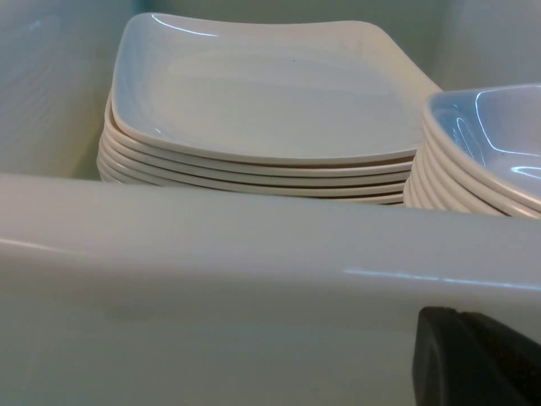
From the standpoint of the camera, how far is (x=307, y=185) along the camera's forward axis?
0.967 ft

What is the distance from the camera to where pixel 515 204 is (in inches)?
6.11

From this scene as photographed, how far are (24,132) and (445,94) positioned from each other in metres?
0.255

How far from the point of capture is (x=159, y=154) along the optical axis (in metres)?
0.286

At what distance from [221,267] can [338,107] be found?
11.27 inches

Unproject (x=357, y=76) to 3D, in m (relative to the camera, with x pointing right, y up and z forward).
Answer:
(0.071, 0.103, 0.416)

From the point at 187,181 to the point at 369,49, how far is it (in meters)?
0.238

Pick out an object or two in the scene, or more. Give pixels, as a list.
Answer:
- white tub (186, 237)

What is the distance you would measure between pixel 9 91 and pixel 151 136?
10.0 centimetres

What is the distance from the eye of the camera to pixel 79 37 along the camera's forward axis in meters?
0.391

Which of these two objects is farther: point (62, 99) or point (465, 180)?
point (62, 99)

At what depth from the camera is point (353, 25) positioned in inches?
18.76

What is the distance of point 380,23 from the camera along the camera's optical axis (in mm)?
539

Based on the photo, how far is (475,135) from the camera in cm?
23.7

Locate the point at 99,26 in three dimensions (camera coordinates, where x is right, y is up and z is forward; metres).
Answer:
(-0.141, 0.146, 0.424)

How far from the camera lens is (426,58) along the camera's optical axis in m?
0.554

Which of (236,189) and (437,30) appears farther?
(437,30)

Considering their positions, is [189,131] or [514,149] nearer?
[514,149]
